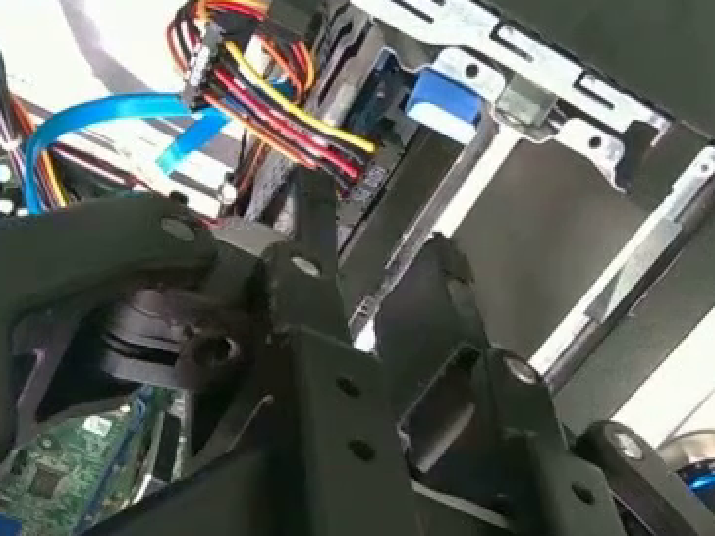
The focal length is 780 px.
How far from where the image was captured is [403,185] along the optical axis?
0.199 m

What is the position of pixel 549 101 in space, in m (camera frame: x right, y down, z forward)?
(0.046, -0.040, 0.192)

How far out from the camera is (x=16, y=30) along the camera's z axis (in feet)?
1.052

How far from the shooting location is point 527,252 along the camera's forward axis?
11.19 inches

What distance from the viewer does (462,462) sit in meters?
0.112

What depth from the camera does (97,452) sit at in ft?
1.352

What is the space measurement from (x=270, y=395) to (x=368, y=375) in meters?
0.012

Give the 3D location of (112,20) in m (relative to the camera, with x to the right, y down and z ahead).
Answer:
(-0.102, -0.103, 0.321)

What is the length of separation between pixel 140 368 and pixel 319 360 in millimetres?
26

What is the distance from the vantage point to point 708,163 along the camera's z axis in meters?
0.184

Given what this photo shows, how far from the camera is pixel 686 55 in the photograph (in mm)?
166

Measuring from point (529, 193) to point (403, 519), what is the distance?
0.244 m

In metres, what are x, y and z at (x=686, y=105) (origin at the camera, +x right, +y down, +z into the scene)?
(0.070, -0.035, 0.171)

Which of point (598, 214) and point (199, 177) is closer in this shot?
point (598, 214)

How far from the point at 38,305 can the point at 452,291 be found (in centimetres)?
7.4

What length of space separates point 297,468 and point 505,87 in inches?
5.32

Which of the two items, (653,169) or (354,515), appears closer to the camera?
(354,515)

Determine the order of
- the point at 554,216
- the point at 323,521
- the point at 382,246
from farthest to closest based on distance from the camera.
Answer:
the point at 554,216, the point at 382,246, the point at 323,521

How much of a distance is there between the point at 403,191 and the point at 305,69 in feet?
0.212

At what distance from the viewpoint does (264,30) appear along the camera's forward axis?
0.544 feet

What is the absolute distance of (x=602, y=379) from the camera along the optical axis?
20.6cm

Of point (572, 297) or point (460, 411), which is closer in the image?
point (460, 411)

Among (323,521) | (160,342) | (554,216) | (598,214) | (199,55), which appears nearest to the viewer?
(323,521)
